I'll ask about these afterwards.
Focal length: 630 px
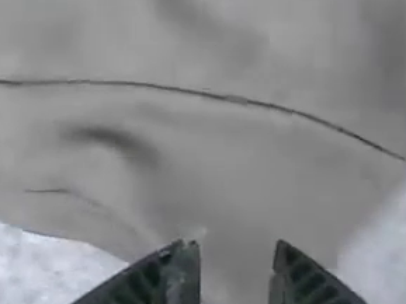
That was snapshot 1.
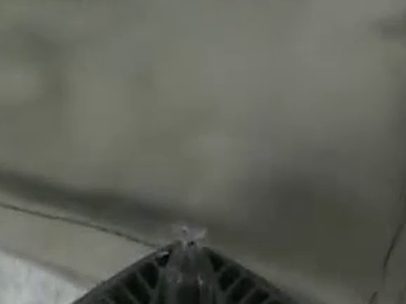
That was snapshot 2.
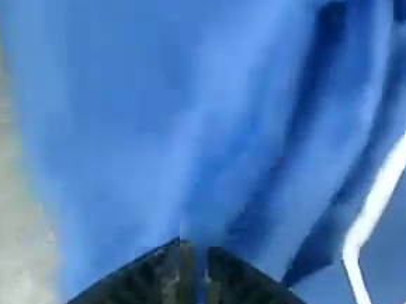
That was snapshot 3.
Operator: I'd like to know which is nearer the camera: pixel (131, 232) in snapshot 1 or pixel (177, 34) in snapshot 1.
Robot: pixel (177, 34) in snapshot 1
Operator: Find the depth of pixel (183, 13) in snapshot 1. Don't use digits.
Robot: one hundred eighty-eight millimetres
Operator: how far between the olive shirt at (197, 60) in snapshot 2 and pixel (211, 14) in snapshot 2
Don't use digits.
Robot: fourteen millimetres
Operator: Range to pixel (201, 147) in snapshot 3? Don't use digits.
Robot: one hundred forty-nine millimetres
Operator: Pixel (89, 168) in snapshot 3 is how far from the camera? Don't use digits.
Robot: one hundred fifty-six millimetres
